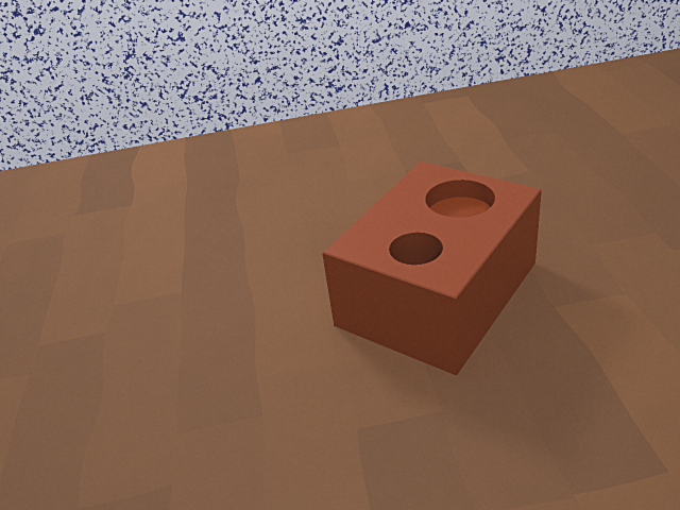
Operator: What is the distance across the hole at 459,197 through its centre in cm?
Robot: 3 centimeters
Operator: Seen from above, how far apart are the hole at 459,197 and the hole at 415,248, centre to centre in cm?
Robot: 4 centimeters
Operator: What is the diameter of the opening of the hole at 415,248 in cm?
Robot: 2 centimeters
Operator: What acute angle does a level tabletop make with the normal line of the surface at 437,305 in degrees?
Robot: 0°
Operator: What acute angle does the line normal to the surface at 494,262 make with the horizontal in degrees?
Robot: 0°
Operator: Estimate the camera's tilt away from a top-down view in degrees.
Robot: 53°
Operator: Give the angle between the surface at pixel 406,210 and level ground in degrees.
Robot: 0°
